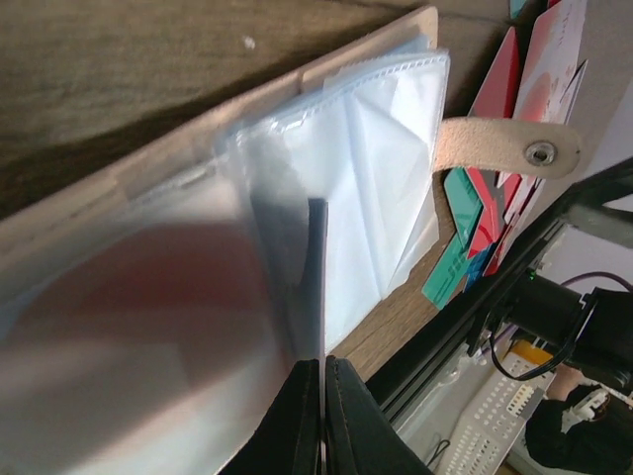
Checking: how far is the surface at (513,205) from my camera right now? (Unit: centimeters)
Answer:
The surface at (513,205) sits about 27.7 centimeters away.
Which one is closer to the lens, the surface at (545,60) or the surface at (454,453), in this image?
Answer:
It's the surface at (545,60).
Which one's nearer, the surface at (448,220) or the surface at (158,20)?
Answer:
The surface at (158,20), by the look of it.
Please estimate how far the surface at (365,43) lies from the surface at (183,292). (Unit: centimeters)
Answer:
It comes to 7.3 centimeters.
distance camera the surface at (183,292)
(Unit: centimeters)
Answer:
That's 7.9 centimeters.
